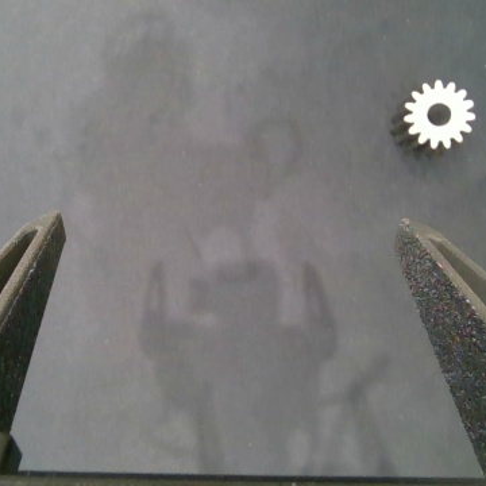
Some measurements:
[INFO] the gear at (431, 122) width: 4.0 cm
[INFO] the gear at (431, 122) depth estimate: 28.0 cm
